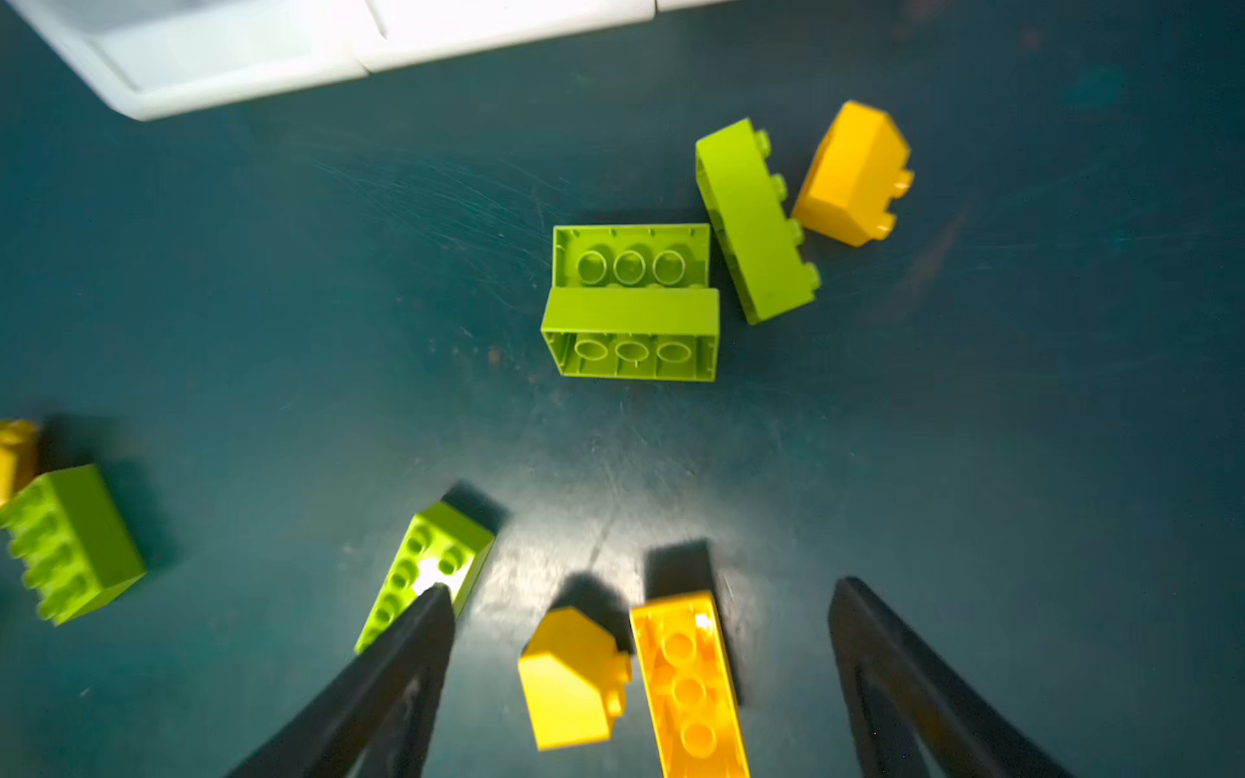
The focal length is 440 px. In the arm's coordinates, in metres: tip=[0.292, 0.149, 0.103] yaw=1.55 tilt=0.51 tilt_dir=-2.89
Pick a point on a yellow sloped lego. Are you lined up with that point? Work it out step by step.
Yellow sloped lego: pixel (572, 666)
Spot straight below the gripper: (665, 505)
Error right in the picture: about -0.033 m
Error up in the picture: about -0.050 m
Picture right, in the arm's axes = (cos(yaw), sin(yaw)) = (cos(1.55), sin(1.55)) = (0.021, 1.000)
Picture up, in the arm's axes = (-sin(yaw), cos(yaw)) = (-1.000, 0.021)
Move = error right * picture right + error up * picture up = -0.033 * (0.021, 1.000) + (-0.050) * (-1.000, 0.021) = (0.049, -0.034) m
Target = tip + move = (0.292, 0.149) + (0.049, -0.034) = (0.341, 0.115) m
Distance to move = sqrt(0.049^2 + (-0.034)^2) = 0.060 m
Lined up (within 0.02 m)? 0.060 >= 0.02, so no
